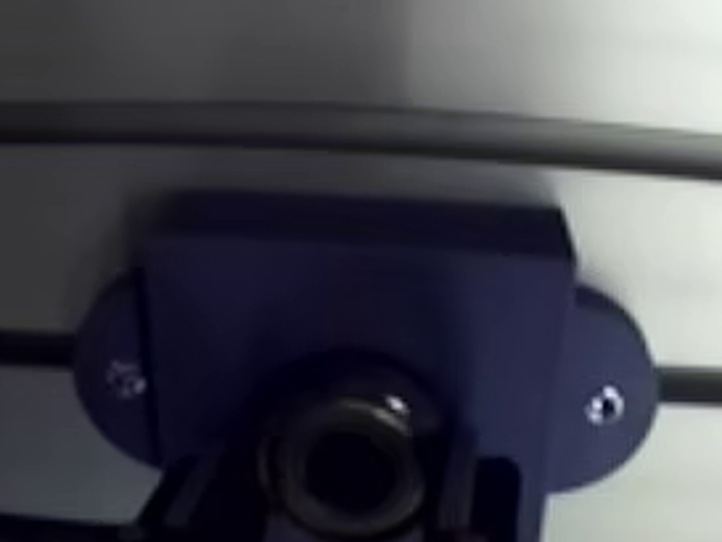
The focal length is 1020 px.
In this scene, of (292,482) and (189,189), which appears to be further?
(189,189)

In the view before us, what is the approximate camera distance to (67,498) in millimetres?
228

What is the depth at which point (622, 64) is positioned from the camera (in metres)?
0.179

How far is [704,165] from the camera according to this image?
0.625ft

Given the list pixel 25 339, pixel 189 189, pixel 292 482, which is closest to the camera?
pixel 292 482

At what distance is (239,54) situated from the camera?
18.4 centimetres

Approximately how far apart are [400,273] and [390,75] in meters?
0.038

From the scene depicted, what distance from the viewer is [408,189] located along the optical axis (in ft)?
0.628

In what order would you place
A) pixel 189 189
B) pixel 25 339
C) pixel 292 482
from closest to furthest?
pixel 292 482, pixel 189 189, pixel 25 339

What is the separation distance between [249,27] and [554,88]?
57mm

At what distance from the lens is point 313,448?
0.175 meters

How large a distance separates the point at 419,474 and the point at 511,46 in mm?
78

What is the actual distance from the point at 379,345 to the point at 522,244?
0.030 meters

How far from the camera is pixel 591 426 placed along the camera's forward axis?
19.6 cm

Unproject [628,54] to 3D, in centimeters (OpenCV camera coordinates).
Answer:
(4.8, -4.0, 17.8)

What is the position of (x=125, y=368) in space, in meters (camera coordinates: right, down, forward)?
(-0.048, 0.019, 0.202)

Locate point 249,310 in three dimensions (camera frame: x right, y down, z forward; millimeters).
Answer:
(-19, 7, 177)

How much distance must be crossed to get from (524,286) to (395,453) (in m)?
0.036

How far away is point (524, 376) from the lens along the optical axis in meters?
0.178

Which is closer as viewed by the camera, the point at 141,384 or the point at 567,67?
the point at 567,67

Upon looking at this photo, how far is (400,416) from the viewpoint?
0.172 metres

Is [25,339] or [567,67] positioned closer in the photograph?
[567,67]

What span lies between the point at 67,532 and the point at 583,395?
130 millimetres
